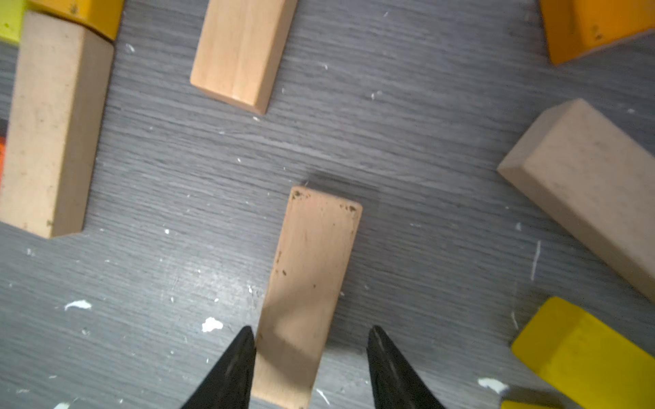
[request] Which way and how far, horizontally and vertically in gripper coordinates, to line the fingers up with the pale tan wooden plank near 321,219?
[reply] Right 0.1 centimetres / up 4.6 centimetres
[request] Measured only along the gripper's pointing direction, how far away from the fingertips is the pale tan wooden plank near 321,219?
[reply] 1.1 centimetres
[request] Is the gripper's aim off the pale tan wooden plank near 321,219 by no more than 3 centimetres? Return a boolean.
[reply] False
